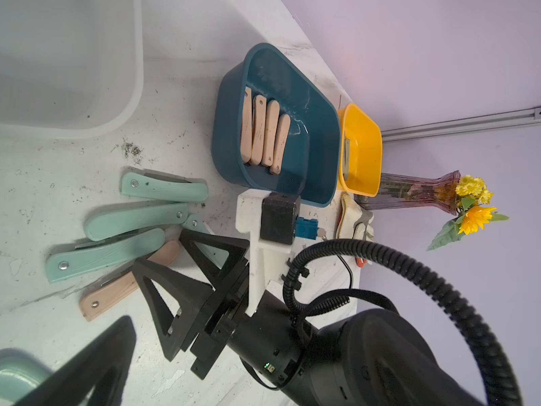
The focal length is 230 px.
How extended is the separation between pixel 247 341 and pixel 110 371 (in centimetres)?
11.8

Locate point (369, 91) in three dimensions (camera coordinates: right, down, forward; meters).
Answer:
(0.255, -0.271, 0.613)

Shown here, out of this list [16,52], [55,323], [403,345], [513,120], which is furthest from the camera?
[513,120]

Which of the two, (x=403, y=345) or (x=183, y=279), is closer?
(x=403, y=345)

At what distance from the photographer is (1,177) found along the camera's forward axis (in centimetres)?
14.8

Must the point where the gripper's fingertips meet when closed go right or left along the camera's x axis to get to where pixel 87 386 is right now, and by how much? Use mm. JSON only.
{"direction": "left", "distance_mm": 47}

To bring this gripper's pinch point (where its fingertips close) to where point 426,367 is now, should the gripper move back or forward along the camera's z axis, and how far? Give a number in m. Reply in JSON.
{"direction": "back", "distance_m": 0.024}

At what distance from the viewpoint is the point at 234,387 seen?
337 mm

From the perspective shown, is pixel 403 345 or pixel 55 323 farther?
pixel 55 323

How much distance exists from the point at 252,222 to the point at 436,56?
0.564 meters

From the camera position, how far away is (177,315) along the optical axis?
6.82 inches

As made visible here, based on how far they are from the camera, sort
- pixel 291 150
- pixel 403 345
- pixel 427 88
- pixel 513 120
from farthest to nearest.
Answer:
pixel 513 120 > pixel 427 88 > pixel 291 150 > pixel 403 345

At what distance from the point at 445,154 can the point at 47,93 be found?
880mm

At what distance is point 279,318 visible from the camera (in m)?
0.190

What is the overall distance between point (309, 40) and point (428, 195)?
42.3cm

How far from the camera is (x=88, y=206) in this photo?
0.188 meters

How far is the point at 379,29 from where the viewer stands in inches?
17.33

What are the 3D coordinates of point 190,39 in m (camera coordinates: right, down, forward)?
(-0.094, -0.180, 0.258)

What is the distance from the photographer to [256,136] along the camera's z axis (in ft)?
1.088

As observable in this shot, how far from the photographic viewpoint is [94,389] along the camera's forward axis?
68 millimetres

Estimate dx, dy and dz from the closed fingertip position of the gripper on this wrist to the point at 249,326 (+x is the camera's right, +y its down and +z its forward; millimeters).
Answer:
(-9, 42, 84)

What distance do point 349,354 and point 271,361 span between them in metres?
0.068

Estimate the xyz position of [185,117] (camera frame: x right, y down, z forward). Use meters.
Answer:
(-0.100, -0.093, 0.257)

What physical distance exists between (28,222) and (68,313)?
7.8cm

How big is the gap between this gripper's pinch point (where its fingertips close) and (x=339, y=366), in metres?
0.077

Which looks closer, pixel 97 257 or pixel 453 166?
pixel 97 257

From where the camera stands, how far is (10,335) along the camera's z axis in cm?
15.5
